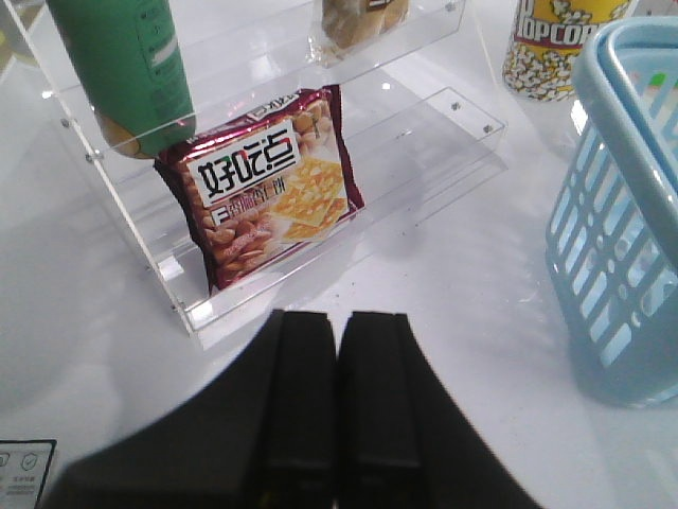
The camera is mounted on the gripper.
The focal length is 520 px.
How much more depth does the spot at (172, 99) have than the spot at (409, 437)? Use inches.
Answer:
10.4
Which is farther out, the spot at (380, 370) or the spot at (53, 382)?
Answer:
spot at (53, 382)
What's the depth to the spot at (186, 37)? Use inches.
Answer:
24.9
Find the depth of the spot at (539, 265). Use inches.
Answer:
17.2
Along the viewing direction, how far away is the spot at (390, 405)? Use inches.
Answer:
3.3
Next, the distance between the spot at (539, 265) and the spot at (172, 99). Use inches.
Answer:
12.4
